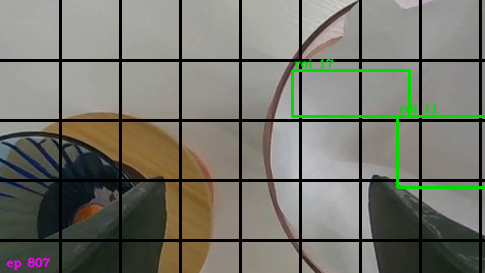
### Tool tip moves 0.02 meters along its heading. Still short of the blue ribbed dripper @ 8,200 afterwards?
Yep

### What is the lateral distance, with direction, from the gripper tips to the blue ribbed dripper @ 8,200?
0.121 meters to the left

